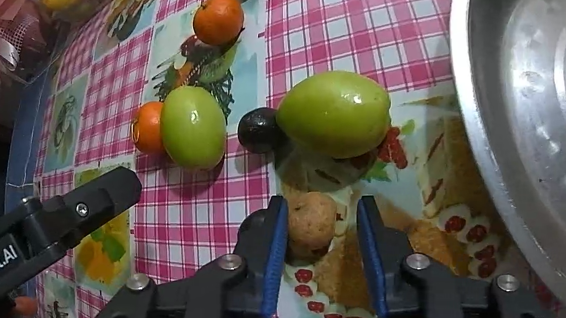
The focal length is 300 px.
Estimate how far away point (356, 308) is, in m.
0.12
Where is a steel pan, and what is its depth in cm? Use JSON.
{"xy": [509, 162], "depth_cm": 10.4}
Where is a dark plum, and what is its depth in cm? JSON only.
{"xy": [260, 129], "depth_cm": 14.8}
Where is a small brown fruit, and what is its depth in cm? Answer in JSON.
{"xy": [311, 223], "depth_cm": 12.4}
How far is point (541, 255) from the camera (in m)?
0.08
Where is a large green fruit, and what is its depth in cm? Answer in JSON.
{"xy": [334, 113], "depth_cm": 12.2}
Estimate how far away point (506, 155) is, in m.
0.10
